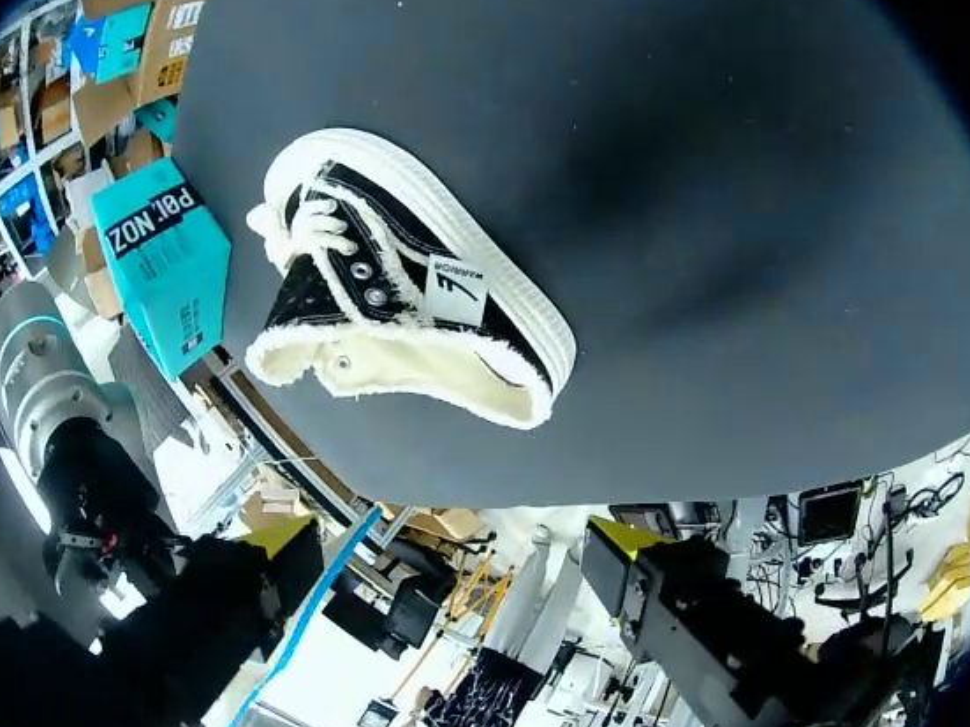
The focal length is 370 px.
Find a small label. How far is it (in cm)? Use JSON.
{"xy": [455, 284], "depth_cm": 19.2}
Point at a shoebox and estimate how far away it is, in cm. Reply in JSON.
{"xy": [166, 249], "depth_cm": 34.3}
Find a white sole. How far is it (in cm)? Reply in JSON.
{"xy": [365, 152], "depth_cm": 19.3}
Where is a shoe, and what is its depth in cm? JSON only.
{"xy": [400, 300], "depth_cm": 18.1}
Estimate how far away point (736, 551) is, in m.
0.706
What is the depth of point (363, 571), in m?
2.657
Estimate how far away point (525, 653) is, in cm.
141.6
